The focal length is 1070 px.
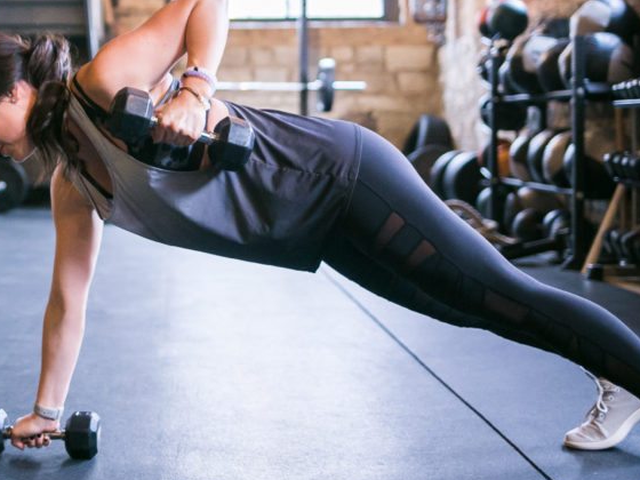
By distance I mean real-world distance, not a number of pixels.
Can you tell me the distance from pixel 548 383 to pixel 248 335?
106cm

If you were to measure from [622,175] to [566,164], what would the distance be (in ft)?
2.01

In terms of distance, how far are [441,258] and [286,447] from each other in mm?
739

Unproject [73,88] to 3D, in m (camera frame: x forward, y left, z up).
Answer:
(1.54, 0.36, 0.22)

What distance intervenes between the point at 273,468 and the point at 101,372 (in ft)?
3.21

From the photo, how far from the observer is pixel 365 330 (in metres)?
3.56

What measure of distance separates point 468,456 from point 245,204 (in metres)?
0.84

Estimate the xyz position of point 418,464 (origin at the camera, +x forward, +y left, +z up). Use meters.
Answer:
(2.07, -0.19, -0.43)

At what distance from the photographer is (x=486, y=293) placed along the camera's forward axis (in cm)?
163

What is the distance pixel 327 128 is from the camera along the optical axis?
1.61 meters

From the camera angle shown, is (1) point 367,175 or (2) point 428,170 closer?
(1) point 367,175

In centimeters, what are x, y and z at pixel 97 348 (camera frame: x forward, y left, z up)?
(321, 67, -33)

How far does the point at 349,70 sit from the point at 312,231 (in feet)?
26.8

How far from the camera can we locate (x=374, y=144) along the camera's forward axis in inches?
64.4

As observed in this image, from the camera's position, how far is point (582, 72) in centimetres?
497

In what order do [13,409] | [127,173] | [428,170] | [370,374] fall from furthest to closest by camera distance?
[428,170] → [370,374] → [13,409] → [127,173]

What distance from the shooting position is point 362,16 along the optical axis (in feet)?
32.1

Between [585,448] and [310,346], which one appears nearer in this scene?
[585,448]

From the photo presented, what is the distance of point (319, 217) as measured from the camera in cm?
159

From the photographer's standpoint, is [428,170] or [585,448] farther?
[428,170]

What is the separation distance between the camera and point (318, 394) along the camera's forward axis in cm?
265

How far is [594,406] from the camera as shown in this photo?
219cm

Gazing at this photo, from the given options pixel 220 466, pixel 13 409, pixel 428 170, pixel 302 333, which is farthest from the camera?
pixel 428 170
